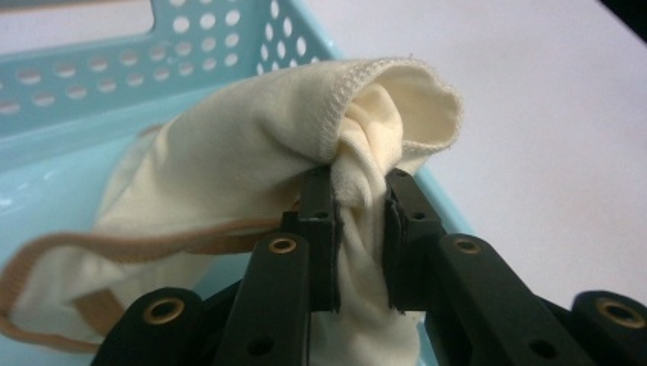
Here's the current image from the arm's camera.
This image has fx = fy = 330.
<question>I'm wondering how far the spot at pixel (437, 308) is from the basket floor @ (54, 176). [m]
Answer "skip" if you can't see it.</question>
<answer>0.206</answer>
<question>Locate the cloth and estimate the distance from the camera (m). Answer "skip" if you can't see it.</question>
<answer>(252, 153), 0.105 meters</answer>
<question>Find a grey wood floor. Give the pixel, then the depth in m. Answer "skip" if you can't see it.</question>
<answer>skip</answer>
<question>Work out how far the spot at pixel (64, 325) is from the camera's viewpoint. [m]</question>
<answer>0.152</answer>
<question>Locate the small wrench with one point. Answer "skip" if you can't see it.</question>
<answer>skip</answer>
